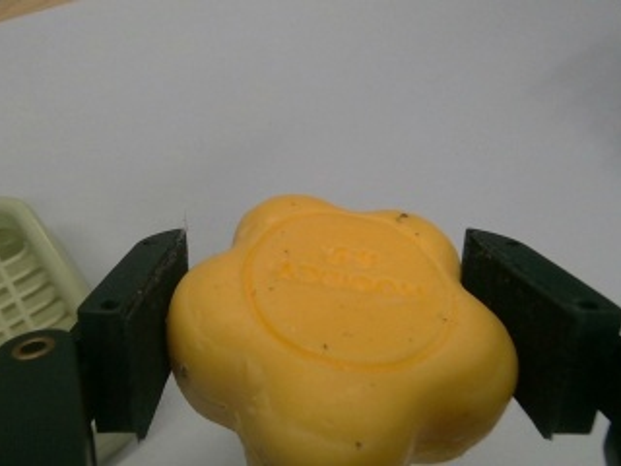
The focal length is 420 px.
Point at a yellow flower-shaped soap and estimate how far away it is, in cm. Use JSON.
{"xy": [344, 356], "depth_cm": 6.4}
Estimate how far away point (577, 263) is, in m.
0.23
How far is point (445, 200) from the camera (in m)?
0.24
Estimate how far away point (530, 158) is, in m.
0.27
